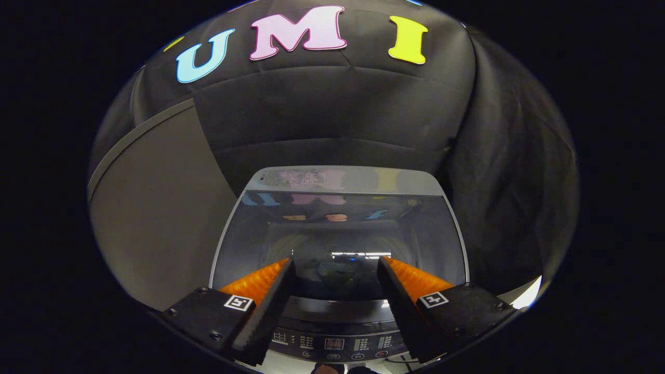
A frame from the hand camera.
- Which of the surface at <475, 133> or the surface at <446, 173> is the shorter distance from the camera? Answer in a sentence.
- Of the surface at <446, 173> and the surface at <475, 133>, the one nearer the lens is the surface at <475, 133>.
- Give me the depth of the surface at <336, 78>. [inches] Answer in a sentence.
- The surface at <336, 78> appears at a camera distance of 14.6 inches.
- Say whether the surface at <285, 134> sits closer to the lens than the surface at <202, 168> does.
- no
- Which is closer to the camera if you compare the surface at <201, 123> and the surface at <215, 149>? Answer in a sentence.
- Of the surface at <201, 123> and the surface at <215, 149>, the camera is closer to the surface at <201, 123>.
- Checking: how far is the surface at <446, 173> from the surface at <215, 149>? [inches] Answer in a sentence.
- The surface at <446, 173> and the surface at <215, 149> are 38.6 inches apart.
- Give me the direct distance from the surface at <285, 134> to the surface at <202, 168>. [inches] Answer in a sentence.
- The vector from the surface at <285, 134> to the surface at <202, 168> has a length of 11.7 inches.
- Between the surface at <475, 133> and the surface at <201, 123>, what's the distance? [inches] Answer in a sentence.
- Measured in 3D, the distance from the surface at <475, 133> to the surface at <201, 123> is 40.2 inches.
